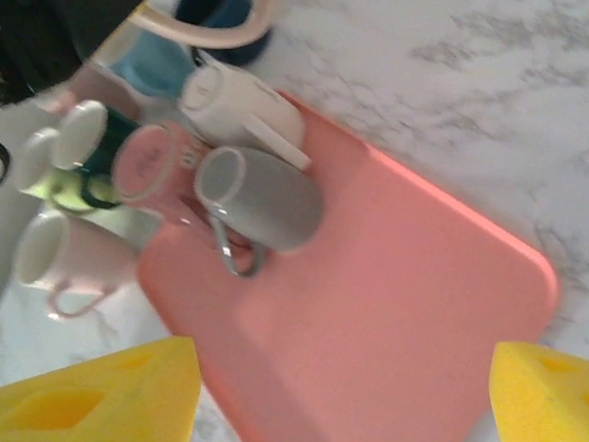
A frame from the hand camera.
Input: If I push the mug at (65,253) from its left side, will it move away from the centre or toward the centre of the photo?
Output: Toward the centre
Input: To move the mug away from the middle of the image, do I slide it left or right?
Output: Left
